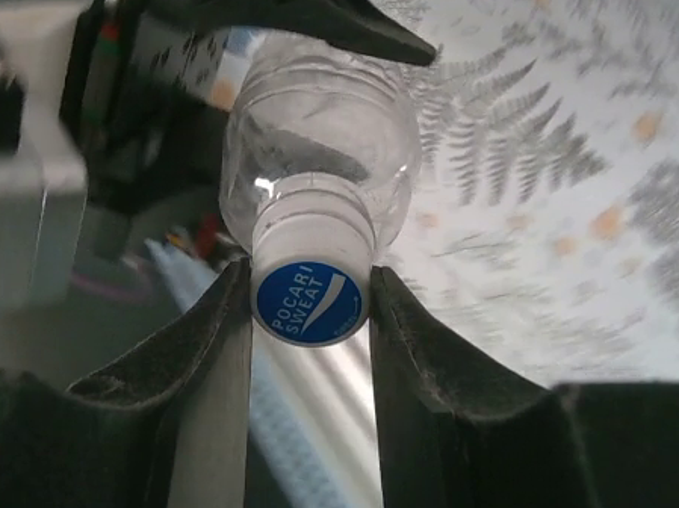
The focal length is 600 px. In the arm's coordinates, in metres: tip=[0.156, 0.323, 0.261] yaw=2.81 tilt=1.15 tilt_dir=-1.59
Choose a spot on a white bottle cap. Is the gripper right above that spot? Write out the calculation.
White bottle cap: at (313, 232)
Going straight down, the gripper lands at: (556, 294)
Offset right in the picture ≈ 0.005 m (as if seen from straight overhead; perspective puts the point's pixel left of the landing spot)
Offset up in the picture ≈ 0.009 m
Picture right, in the arm's axes = (cos(yaw), sin(yaw)) = (cos(2.81), sin(2.81)) = (-0.946, 0.326)
Picture up, in the arm's axes = (-sin(yaw), cos(yaw)) = (-0.326, -0.946)
Move = offset right × picture right + offset up × picture up = 0.005 × (-0.946, 0.326) + 0.009 × (-0.326, -0.946) = (-0.008, -0.007) m
New position = tip + move = (0.156, 0.323) + (-0.008, -0.007) = (0.148, 0.316) m
Distance to move = √((-0.008)² + (-0.007)²) = 0.011 m
Lined up (within 0.02 m)? 0.011 < 0.02, so yes
